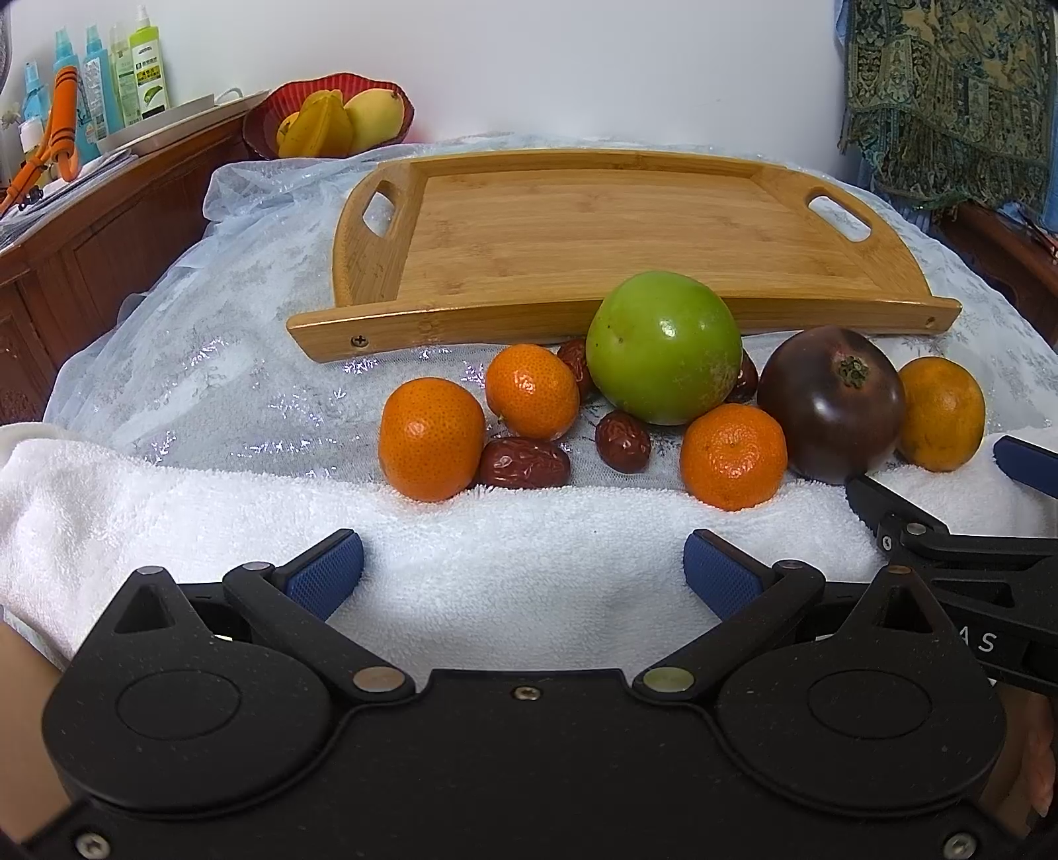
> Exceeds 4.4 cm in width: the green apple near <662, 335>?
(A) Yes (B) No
A
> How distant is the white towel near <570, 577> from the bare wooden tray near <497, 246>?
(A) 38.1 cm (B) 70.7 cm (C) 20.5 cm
C
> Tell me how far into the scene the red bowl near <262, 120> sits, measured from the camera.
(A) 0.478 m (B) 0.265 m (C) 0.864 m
A
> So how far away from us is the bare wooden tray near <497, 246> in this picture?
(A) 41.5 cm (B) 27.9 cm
B
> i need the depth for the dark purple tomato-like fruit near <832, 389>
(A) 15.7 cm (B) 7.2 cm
A
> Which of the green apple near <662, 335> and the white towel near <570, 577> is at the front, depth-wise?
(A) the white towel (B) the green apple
A
